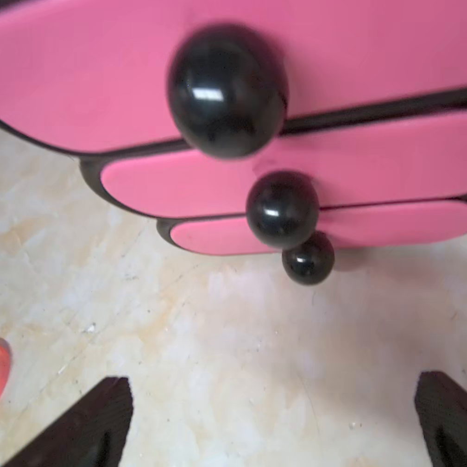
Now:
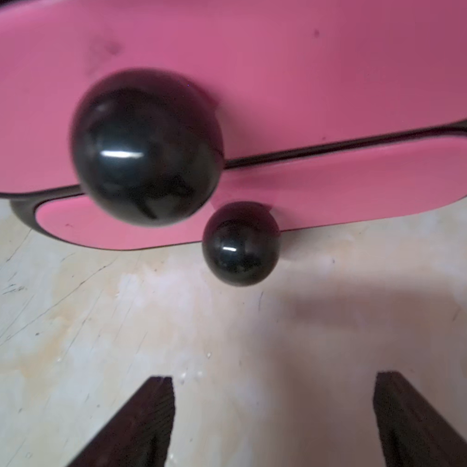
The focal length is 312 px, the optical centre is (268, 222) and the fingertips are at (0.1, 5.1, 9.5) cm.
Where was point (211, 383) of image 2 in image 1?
[278, 351]
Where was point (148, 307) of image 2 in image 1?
[231, 297]
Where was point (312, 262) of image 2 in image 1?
[352, 273]
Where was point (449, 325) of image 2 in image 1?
[448, 323]
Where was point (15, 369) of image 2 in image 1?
[134, 335]
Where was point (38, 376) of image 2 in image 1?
[151, 340]
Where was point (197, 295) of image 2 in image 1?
[267, 291]
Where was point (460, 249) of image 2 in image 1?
[459, 270]
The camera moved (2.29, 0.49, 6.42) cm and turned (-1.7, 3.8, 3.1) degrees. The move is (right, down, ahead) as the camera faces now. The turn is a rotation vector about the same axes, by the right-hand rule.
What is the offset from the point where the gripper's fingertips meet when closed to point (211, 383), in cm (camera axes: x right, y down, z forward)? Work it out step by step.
Match in image 1: (278, 351)
Lens distortion: small
Without the rotation = (278, 351) rotated by (1.7, -3.8, -3.1) degrees = (264, 340)
Disparity in x = 264 - 211 = 53 px
Pixels from centre = 264 - 268 = -4 px
Depth = (focal length * move right - pixels from centre * move ahead) / disparity = (312 * 2.29 - (-4) * 6.42) / 53 = (714.48 - (-25.68)) / 53 = 740.16 / 53 = 14.0 cm
Right of the camera: about -2.5 cm
Down from the camera: about 6.8 cm
Offset = (right, down, depth) - fingertips = (-2.5, 6.8, 14.0) - (0.1, 5.1, 9.5) = (-2.6, 1.7, 4.5) cm
Between the fingers? no
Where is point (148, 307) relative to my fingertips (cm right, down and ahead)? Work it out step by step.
Match in image 1: (231, 297)
Lens distortion: small
Without the rotation = (231, 297) rotated by (1.7, -3.8, -3.1) degrees = (214, 290)
Disparity in x = 214 - 148 = 66 px
Pixels from centre = 214 - 268 = -54 px
Depth = (focal length * move right - pixels from centre * move ahead) / disparity = (312 * 2.29 - (-54) * 6.42) / 66 = (714.48 - (-346.68)) / 66 = 1061.16 / 66 = 16.1 cm
Right of the camera: about -6.2 cm
Down from the camera: about 4.1 cm
Offset = (right, down, depth) - fingertips = (-6.2, 4.1, 16.1) - (0.1, 5.1, 9.5) = (-6.3, -1.0, 6.6) cm
Between the fingers? no
